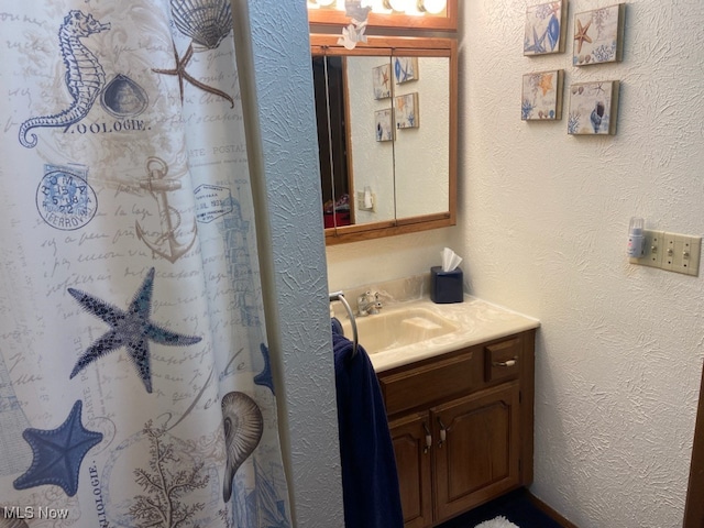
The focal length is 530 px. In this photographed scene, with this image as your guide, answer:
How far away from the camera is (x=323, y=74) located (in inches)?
74.2

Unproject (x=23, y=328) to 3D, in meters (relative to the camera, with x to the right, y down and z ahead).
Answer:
(-0.47, 0.09, 0.76)

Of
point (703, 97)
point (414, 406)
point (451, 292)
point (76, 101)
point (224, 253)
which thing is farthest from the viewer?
point (451, 292)

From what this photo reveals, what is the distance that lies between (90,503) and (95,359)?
235mm

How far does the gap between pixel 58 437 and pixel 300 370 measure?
41 cm

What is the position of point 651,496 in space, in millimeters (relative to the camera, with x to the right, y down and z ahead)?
(950, 737, 1687)

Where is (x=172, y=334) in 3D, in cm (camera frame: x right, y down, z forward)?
(-29, 11, 85)

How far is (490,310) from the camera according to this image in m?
2.13

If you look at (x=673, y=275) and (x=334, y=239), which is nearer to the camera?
(x=673, y=275)

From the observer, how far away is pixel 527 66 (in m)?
1.84

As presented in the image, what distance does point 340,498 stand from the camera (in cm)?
111

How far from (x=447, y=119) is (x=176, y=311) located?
1611 mm

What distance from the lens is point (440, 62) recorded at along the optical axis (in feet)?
6.87

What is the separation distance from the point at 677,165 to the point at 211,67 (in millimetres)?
1274

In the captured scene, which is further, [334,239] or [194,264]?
[334,239]

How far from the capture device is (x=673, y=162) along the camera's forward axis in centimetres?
147

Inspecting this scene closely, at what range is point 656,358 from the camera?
63.1 inches

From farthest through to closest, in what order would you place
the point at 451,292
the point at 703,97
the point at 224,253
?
the point at 451,292
the point at 703,97
the point at 224,253

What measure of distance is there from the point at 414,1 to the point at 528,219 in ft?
3.07

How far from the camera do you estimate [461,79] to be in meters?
2.14

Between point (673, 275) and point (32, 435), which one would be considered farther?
point (673, 275)

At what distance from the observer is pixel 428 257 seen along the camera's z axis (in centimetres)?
233

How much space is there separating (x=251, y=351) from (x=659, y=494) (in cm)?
145
